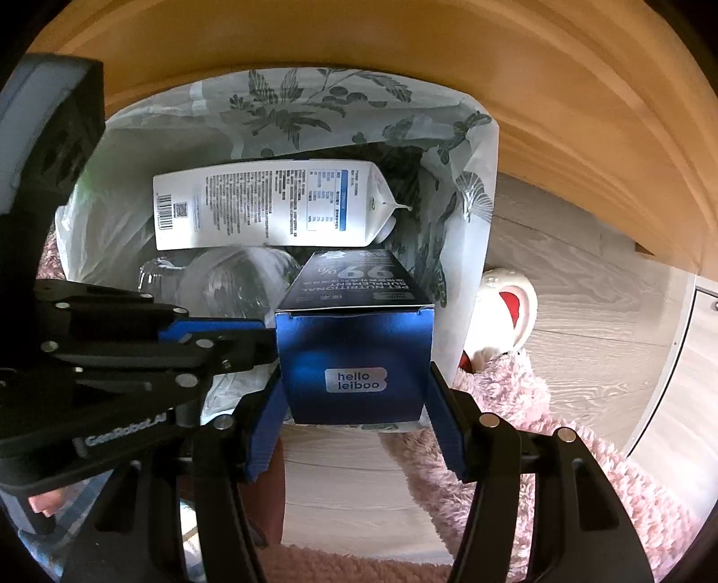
- distance camera the surface at <410, 435>
- Maybe 17.5 cm.
- distance camera the surface at <387, 267>
- Maybe 14.7 cm.
- distance camera the surface at <247, 405>
- Maybe 8.4 cm.
- distance camera the surface at <160, 110>
- Maybe 9.7 cm.
- distance camera the surface at <453, 299>
- Maybe 12.7 cm.
